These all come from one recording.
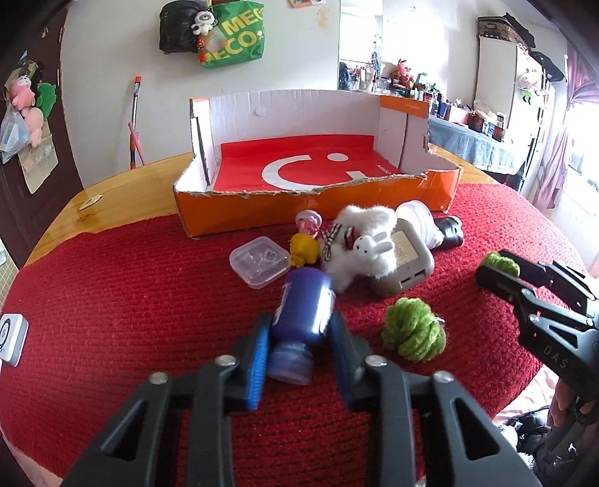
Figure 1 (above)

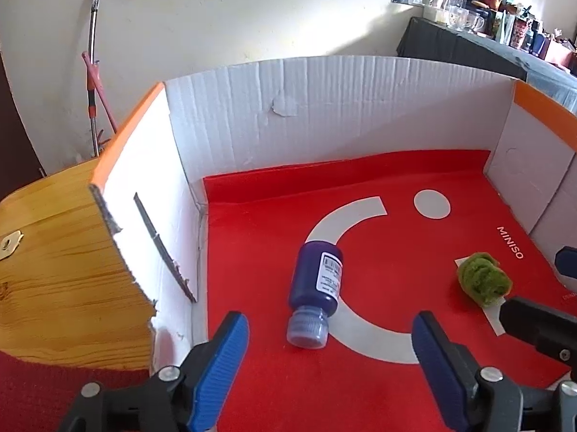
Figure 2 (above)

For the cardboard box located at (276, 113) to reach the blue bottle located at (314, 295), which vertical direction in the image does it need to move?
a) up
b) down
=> b
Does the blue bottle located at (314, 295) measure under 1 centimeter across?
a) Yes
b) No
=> b
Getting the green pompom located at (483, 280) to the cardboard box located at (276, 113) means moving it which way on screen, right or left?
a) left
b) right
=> a
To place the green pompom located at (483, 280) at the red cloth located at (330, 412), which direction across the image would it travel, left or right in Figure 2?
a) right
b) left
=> b
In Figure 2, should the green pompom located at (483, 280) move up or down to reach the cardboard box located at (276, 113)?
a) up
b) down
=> a
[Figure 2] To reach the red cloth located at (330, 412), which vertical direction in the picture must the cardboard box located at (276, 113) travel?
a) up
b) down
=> b
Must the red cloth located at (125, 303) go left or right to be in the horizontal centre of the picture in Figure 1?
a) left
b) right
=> b
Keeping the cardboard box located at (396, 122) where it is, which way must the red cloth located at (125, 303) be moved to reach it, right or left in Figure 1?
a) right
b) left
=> a
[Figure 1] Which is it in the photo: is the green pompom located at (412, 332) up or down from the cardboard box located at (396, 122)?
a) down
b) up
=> a
